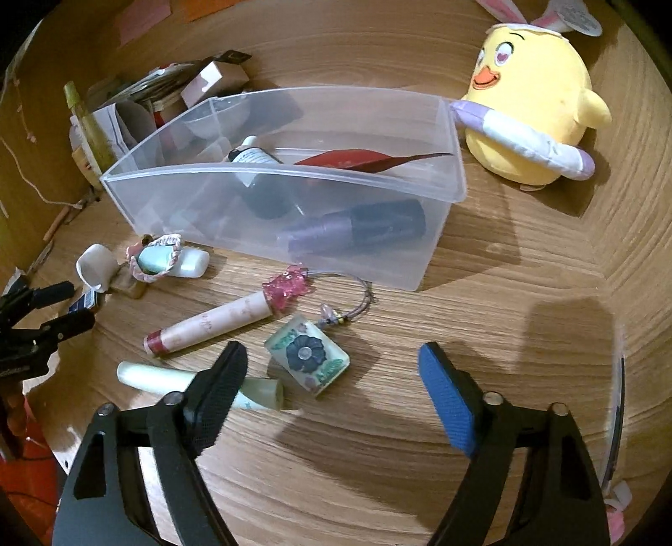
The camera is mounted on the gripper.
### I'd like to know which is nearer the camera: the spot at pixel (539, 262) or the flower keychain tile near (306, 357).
flower keychain tile near (306, 357)

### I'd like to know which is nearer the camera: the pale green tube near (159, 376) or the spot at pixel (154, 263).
pale green tube near (159, 376)

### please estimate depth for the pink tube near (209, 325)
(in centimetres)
13

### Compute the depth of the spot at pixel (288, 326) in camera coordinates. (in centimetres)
13

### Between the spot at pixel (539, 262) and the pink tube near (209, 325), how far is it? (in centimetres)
23

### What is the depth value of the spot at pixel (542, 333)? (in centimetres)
12

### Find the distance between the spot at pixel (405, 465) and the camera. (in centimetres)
9

